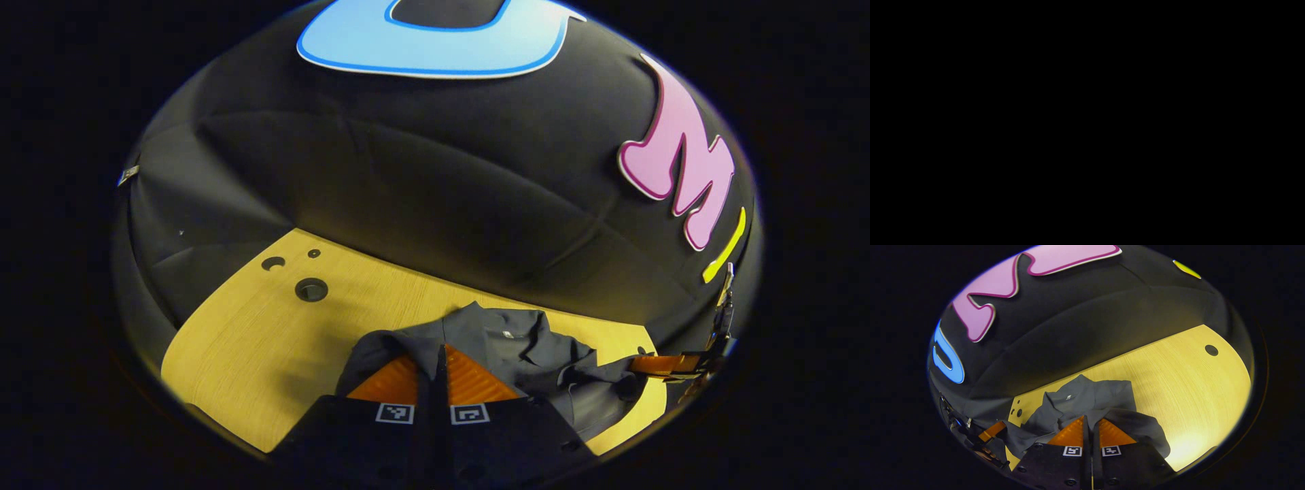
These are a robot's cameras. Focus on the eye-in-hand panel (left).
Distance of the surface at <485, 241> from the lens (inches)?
11.6
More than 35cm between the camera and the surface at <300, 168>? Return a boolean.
False
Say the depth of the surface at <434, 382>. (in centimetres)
9.2
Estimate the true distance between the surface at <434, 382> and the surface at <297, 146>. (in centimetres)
32.7
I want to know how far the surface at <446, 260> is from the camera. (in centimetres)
34.7
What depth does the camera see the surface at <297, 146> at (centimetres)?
21.9
